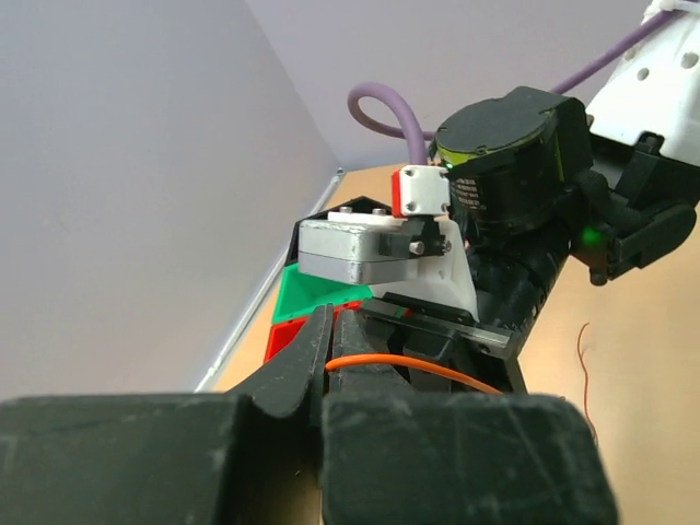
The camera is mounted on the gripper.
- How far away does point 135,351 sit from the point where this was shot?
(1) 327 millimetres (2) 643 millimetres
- 2
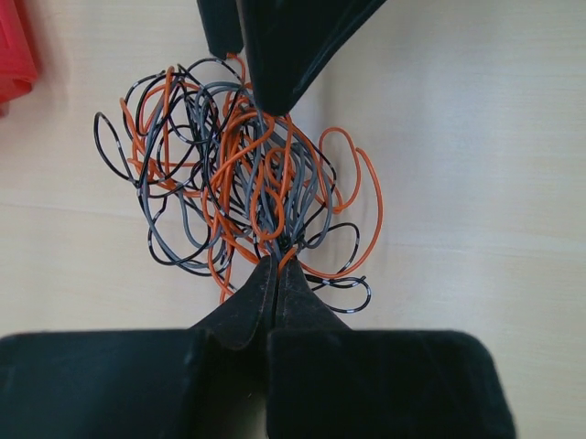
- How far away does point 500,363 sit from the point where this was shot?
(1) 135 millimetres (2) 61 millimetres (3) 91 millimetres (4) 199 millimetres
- 4
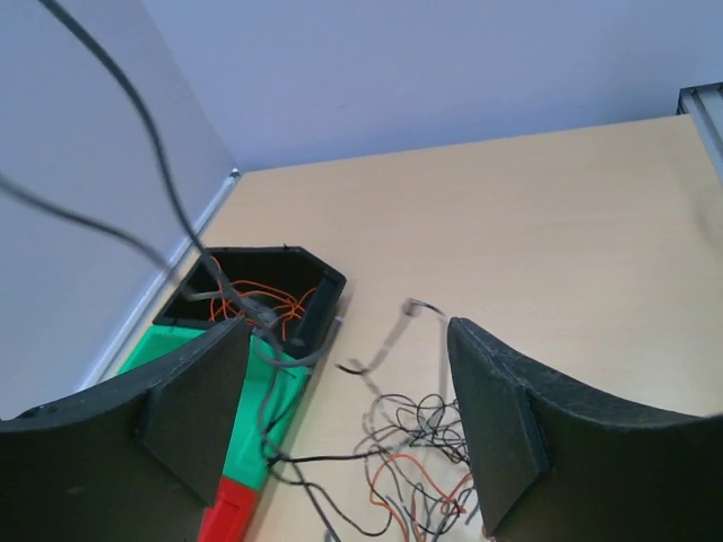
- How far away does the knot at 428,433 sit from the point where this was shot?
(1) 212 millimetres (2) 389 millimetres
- 2
